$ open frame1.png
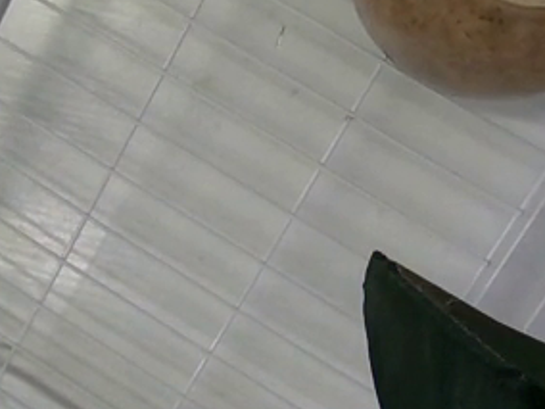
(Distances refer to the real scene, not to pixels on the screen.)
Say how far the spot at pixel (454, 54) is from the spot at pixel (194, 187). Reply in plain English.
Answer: Between the spot at pixel (454, 54) and the spot at pixel (194, 187), the distance is 157 mm.
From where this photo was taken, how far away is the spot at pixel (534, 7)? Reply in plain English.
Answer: Along the camera's viewing axis, the spot at pixel (534, 7) is 269 mm out.
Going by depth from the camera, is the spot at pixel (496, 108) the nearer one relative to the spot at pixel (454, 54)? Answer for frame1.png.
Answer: nope
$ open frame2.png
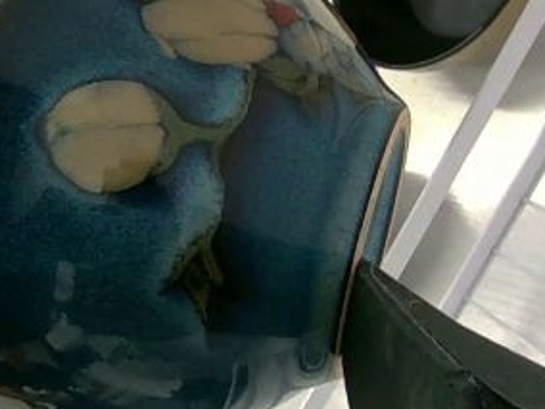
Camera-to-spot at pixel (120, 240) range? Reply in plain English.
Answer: The z-distance from the camera to the spot at pixel (120, 240) is 118 mm.
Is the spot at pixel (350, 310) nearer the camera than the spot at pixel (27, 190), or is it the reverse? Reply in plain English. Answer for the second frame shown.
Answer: When the spot at pixel (350, 310) and the spot at pixel (27, 190) are compared by distance to the camera, the closer is the spot at pixel (27, 190).
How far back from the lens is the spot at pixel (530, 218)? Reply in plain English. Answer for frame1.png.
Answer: By my estimate, the spot at pixel (530, 218) is 389 mm from the camera.
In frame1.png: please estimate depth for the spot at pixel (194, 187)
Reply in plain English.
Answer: The spot at pixel (194, 187) sits 397 mm from the camera.
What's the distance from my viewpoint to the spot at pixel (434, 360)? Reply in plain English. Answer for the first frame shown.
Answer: Looking through the camera, the spot at pixel (434, 360) is about 114 mm away.
